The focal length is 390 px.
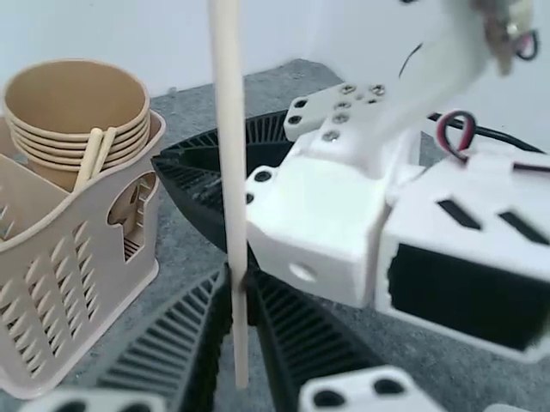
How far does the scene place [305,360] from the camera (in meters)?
0.087

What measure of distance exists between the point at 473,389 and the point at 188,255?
13.66 inches

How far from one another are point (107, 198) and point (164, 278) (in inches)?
5.77

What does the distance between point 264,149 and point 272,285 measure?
8.2 centimetres

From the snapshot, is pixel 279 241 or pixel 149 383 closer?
pixel 149 383

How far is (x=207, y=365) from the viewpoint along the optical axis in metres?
0.096

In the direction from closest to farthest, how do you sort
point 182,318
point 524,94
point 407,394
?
point 407,394
point 182,318
point 524,94

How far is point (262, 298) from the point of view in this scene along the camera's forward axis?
0.362ft

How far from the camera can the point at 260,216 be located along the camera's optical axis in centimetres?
13.6

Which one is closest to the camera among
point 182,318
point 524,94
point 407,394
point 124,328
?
point 407,394

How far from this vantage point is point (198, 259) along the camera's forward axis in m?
0.459

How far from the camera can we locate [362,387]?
7.3 centimetres

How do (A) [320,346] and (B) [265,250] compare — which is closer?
(A) [320,346]

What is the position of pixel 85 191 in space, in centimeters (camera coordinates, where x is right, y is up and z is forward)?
(-13.7, 1.4, 28.5)

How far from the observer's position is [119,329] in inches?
15.46

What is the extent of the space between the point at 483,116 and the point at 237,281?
727 mm

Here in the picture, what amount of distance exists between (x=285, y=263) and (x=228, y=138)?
50mm

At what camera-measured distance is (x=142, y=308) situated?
16.00 inches

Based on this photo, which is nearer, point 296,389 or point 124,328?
point 296,389

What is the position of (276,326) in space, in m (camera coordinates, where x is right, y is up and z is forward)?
(0.001, -0.029, 0.098)

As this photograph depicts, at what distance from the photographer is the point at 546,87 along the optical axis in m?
0.626

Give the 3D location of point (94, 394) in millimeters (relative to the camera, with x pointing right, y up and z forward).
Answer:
(-33, -34, 72)
